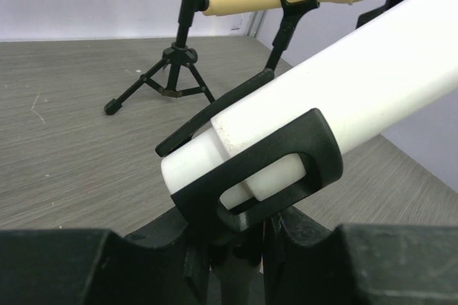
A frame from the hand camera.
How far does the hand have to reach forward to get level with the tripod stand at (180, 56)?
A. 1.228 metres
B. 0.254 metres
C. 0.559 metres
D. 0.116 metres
B. 0.254 metres

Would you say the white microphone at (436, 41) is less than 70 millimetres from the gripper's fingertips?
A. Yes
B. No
B. No

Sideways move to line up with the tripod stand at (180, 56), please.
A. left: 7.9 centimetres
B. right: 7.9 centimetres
A. left: 7.9 centimetres

